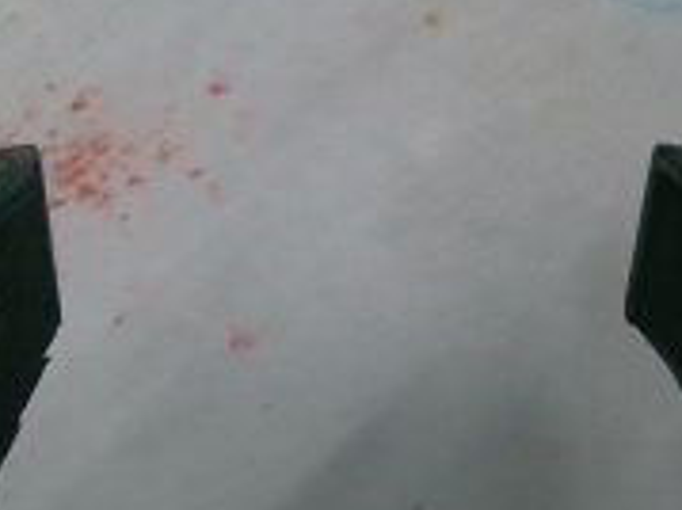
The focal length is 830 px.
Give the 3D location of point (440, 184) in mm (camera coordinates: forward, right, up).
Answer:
(147, 17, 12)

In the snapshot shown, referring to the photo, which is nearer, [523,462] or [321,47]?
[523,462]

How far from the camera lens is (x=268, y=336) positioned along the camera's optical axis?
0.14 m

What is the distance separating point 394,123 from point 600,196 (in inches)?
1.57

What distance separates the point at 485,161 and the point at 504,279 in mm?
24

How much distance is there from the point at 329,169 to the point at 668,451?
74mm

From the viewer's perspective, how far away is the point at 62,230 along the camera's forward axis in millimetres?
163

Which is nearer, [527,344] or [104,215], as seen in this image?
[527,344]

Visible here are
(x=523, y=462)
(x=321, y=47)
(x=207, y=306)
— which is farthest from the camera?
(x=321, y=47)

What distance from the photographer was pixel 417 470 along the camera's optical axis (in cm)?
12.4

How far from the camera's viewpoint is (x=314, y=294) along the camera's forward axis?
0.14 meters

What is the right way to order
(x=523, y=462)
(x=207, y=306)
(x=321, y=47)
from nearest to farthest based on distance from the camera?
1. (x=523, y=462)
2. (x=207, y=306)
3. (x=321, y=47)

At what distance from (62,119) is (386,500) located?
0.358 feet

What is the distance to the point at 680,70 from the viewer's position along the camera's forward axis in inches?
5.78

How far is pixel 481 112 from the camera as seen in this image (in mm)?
153

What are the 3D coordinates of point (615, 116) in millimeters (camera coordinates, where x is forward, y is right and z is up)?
(146, 47, 24)

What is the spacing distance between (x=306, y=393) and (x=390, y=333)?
1.7 centimetres

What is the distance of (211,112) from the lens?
0.17 metres

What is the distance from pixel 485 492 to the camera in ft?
0.40

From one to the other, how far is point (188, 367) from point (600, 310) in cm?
6.8

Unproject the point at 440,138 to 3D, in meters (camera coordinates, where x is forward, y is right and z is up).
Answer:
(0.152, 0.018, 0.021)

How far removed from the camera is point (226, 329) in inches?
5.63

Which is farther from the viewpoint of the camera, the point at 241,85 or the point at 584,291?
the point at 241,85
